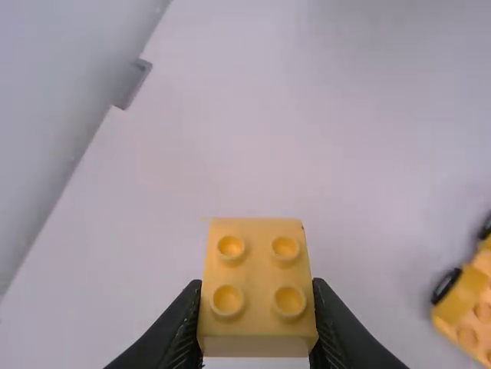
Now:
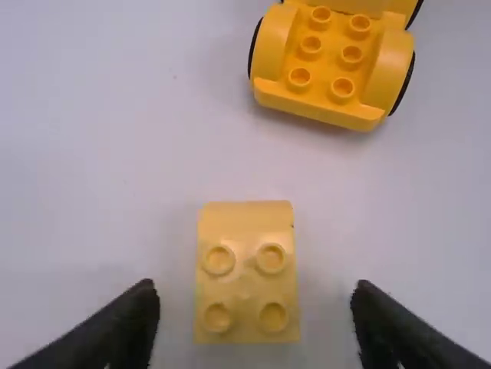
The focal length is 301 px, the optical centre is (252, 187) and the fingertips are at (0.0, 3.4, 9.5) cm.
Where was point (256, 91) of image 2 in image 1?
[434, 322]
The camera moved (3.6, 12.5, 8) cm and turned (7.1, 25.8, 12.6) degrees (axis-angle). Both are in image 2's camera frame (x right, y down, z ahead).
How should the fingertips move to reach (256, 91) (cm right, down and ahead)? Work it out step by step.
Match in image 1: (434, 322)
Lens distortion: small
Corrected for the turn = (434, 322) rotated by (-7.1, -25.8, -12.6) degrees = (311, 318)
Parallax in y = 318 - 91 = 227 px
Pixels from centre = 318 - 187 = 131 px
Depth = (focal length * move down - pixels from centre * move ahead) / parallax = (301 * 12.5 - 131 * 8) / 227 = (3762.5 - 1048) / 227 = 2714.5 / 227 = 12.0 cm
Right of the camera = (x - centre x) * depth / focal length = (256 - 252) * 12.0 / 301 = 0.2 cm
Down from the camera = (y - centre y) * depth / focal length = (91 - 187) * 12.0 / 301 = -3.8 cm
From the fingertips = (right, down, depth) - fingertips = (0.2, -3.8, 12.0) - (0.0, 3.4, 9.5) = (0.2, -7.2, 2.5) cm
If I closed now, would that point be between the fingertips? no
